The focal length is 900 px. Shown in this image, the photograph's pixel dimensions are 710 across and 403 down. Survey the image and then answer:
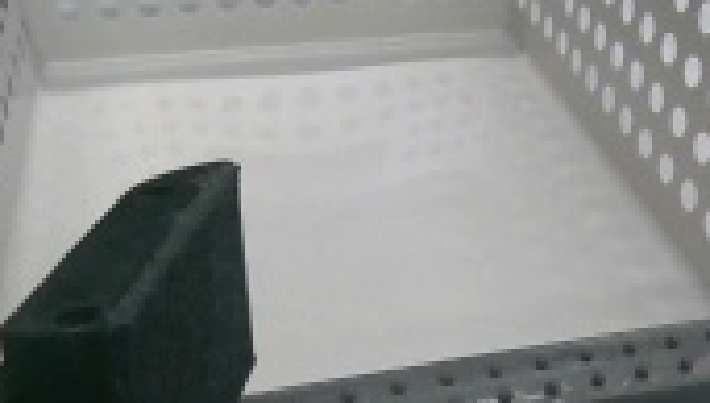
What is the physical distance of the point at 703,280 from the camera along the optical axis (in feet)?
0.81

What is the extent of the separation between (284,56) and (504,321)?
0.568 feet

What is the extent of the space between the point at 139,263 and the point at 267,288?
0.17 m

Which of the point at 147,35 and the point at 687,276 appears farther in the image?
the point at 147,35

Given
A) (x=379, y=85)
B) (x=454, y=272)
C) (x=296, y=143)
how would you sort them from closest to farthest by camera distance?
(x=454, y=272) → (x=296, y=143) → (x=379, y=85)

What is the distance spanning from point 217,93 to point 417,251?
0.12m

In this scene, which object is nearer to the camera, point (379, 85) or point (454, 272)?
point (454, 272)

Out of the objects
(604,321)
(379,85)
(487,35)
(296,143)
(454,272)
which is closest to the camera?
(604,321)

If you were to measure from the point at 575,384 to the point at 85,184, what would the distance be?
22.0 cm

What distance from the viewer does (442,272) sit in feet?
0.85

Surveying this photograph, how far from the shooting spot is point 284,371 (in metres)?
0.23

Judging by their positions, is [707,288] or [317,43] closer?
[707,288]

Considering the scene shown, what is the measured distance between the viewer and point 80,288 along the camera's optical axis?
0.08m

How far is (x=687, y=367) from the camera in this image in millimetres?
114

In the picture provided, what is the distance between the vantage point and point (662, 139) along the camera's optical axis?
0.871 feet

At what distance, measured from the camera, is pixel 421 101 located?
0.34 m

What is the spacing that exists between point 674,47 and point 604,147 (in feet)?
0.18

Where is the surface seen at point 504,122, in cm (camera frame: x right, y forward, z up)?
(5.5, 33.0, 2.8)

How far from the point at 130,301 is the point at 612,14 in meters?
0.25

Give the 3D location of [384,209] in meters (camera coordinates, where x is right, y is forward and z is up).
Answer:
(0.010, 0.285, -0.003)

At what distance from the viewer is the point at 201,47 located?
1.211 ft

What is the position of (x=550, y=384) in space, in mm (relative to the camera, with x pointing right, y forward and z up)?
(25, 111, -23)

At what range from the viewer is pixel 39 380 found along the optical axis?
7.6 centimetres
